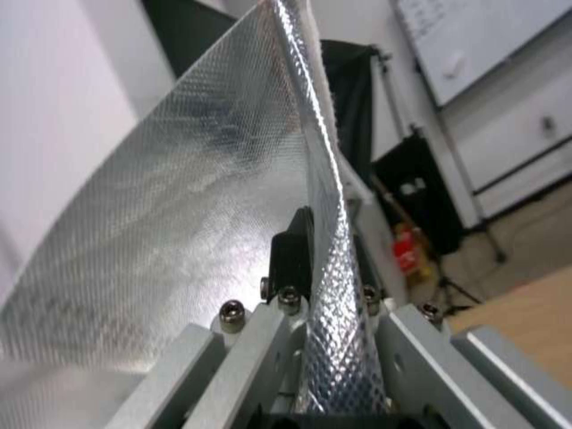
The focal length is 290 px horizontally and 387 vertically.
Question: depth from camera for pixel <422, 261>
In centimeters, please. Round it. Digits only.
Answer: 239

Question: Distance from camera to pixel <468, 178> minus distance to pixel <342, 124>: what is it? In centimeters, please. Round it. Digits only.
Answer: 124

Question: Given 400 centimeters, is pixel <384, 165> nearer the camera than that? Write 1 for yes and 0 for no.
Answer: 1

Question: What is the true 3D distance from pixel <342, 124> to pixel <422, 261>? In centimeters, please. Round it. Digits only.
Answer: 161

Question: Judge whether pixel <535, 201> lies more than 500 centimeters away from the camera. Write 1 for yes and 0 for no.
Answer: 0

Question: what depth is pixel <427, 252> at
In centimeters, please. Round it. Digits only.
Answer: 252

